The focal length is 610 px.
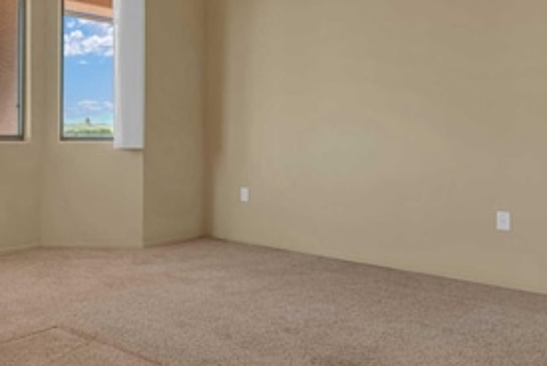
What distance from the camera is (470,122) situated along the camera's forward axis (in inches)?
171

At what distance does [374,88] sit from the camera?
4.68 m

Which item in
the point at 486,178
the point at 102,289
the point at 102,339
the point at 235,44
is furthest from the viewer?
the point at 235,44

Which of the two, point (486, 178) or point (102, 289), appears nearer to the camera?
point (102, 289)

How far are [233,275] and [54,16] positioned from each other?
8.11ft

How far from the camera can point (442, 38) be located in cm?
439

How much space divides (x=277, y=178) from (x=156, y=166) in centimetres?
101

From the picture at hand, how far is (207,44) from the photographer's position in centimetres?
545

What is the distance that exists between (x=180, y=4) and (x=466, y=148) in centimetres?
252

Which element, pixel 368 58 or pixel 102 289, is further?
pixel 368 58

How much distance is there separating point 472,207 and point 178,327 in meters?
2.25

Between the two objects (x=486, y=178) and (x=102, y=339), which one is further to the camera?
(x=486, y=178)

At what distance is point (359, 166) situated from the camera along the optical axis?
478 cm

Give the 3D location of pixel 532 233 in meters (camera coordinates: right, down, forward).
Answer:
(1.51, 0.29, 4.18)

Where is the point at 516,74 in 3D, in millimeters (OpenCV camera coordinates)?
(1455, -695, 4155)

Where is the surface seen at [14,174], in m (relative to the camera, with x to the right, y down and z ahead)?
(-2.01, -0.06, 4.42)

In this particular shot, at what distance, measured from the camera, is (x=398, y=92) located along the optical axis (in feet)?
15.0

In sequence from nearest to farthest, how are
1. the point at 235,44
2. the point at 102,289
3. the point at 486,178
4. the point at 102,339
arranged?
1. the point at 102,339
2. the point at 102,289
3. the point at 486,178
4. the point at 235,44

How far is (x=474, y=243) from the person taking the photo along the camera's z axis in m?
4.37

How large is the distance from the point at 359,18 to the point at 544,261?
6.62 ft

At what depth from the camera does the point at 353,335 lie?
3.14 meters

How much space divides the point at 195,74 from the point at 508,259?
2777mm

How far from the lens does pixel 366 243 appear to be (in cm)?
479
